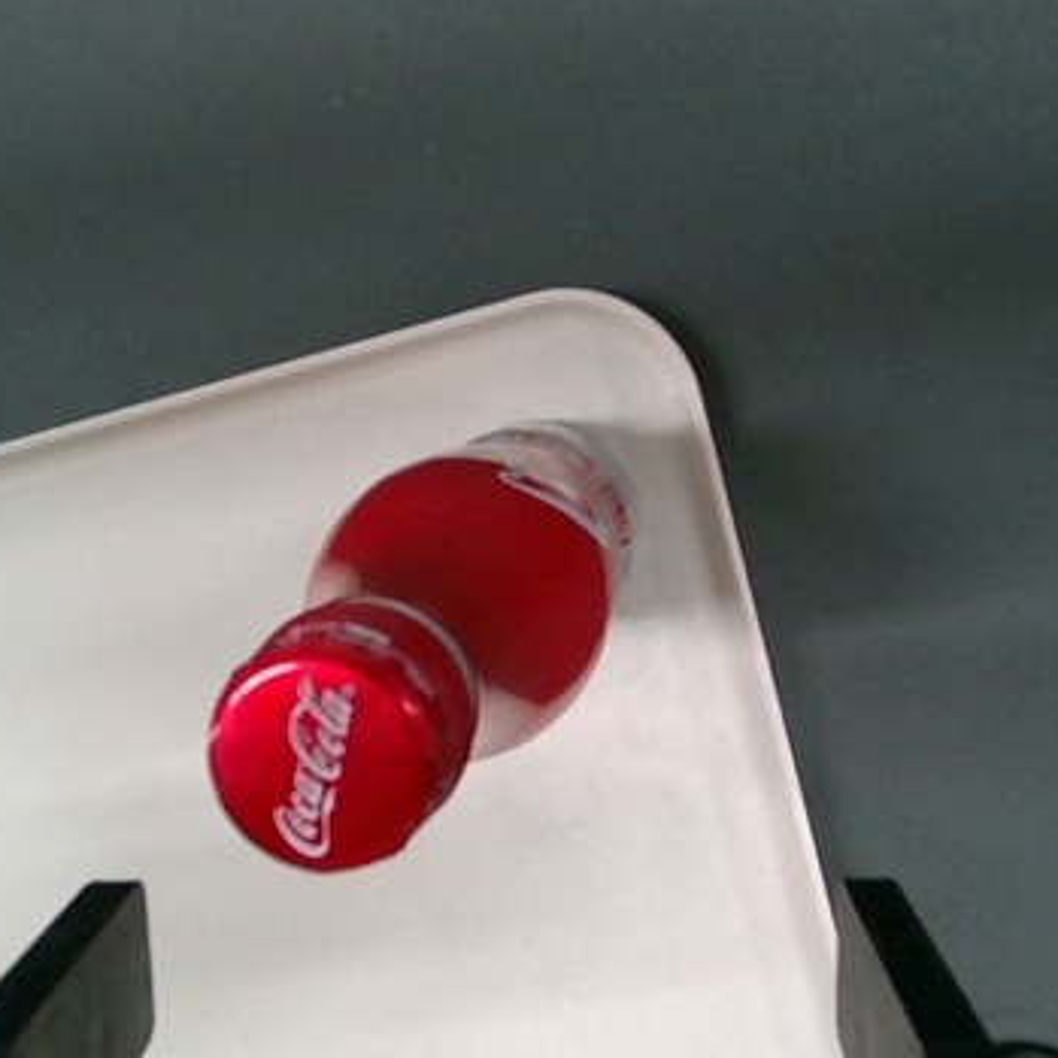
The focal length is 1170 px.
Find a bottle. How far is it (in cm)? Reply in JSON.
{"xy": [401, 689], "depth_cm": 14.0}
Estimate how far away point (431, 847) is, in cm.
32.3
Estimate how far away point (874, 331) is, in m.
0.296
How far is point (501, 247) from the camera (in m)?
0.302
